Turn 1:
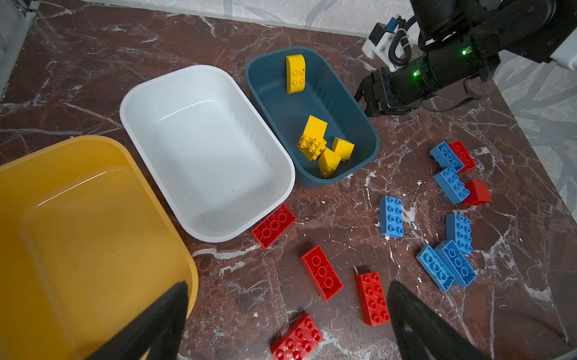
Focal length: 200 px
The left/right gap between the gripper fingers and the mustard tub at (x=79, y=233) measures 27cm left.
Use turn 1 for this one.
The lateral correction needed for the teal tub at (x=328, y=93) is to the right.
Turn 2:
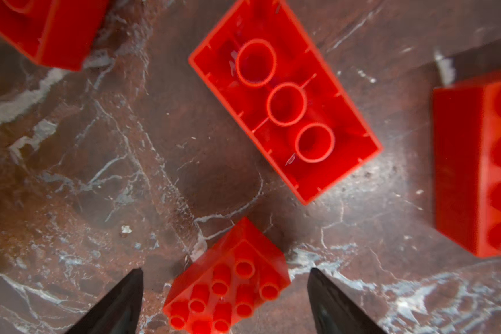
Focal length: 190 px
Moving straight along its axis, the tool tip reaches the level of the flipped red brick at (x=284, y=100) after 1cm.
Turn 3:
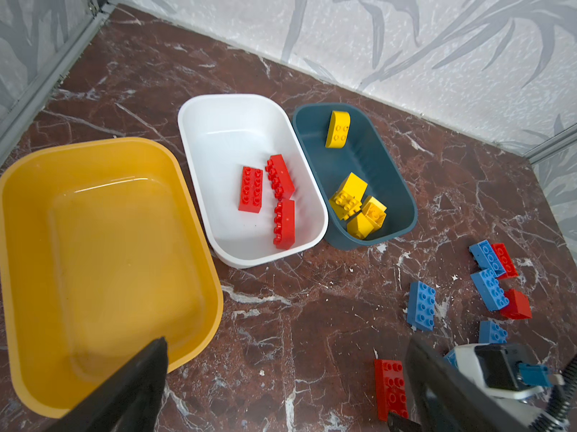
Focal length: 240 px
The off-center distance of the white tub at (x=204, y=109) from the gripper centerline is 12cm left.
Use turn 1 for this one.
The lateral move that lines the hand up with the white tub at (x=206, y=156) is 13cm left.
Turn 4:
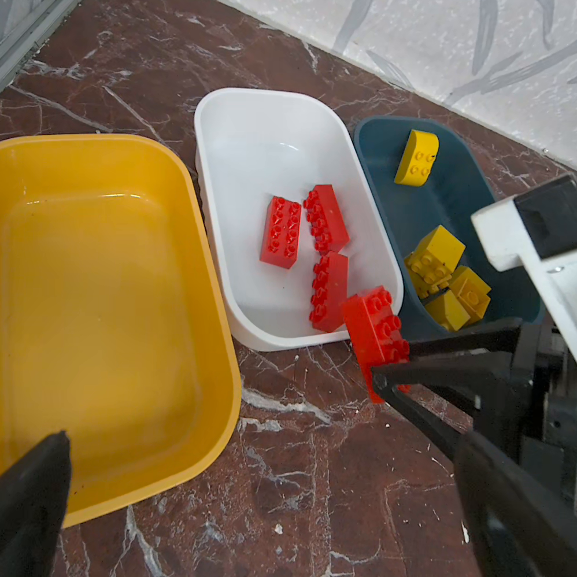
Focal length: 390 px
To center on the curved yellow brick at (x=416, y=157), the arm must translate right.
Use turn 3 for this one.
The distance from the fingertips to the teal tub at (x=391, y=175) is 40cm.
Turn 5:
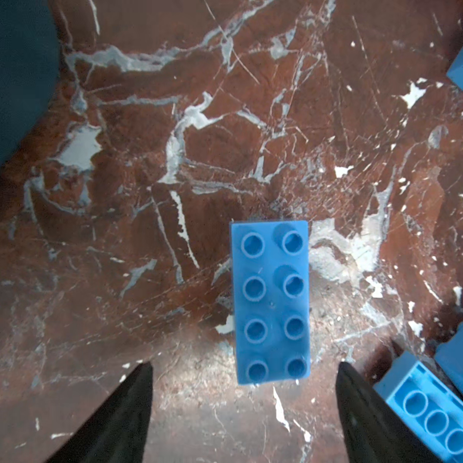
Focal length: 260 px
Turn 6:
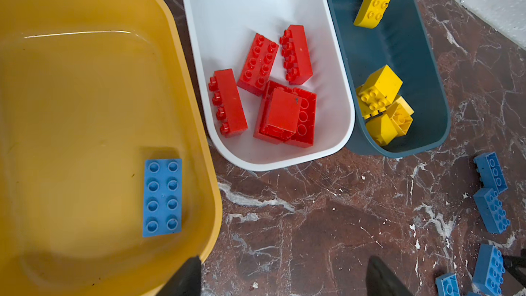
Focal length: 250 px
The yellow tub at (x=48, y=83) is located 27cm from the end effector's fingertips.
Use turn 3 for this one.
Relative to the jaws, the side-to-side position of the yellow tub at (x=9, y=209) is 26cm left.
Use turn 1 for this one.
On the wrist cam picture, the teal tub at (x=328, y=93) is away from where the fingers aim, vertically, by 5cm up.
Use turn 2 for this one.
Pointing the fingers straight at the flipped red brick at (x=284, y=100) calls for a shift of 2cm right and 8cm up.
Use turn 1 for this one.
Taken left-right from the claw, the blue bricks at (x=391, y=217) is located 18cm right.
